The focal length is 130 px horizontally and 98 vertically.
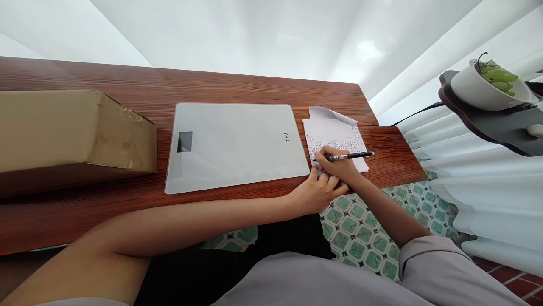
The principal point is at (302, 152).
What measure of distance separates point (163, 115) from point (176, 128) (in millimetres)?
82

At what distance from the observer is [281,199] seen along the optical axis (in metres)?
0.244

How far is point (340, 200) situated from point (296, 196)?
67.2cm

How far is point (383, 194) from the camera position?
0.288 metres

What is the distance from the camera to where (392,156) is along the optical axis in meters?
0.398

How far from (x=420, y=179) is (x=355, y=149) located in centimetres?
23.1

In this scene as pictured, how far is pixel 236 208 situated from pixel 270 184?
0.087 meters

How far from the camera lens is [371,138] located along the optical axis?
1.367ft

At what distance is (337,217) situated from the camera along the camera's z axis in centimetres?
77.3

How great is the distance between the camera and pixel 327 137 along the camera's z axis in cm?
37.3

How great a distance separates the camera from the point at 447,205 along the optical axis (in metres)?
0.999

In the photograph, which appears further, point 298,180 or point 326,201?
point 298,180

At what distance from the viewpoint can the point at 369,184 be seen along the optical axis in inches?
11.46

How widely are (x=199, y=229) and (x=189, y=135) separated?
230 mm

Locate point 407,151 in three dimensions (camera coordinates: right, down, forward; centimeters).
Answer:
(33.5, -0.6, 42.8)

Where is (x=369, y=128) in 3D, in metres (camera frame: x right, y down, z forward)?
(0.214, -0.107, 0.433)

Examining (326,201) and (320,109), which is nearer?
(326,201)

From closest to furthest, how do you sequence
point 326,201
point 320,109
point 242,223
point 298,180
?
point 242,223
point 326,201
point 298,180
point 320,109

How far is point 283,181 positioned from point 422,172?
41.5cm

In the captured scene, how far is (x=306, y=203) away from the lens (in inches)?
9.74

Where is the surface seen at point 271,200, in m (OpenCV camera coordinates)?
(-0.056, 0.111, 0.240)

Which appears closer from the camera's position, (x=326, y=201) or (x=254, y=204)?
(x=254, y=204)

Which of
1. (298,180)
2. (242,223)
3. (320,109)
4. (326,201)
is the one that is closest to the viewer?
(242,223)
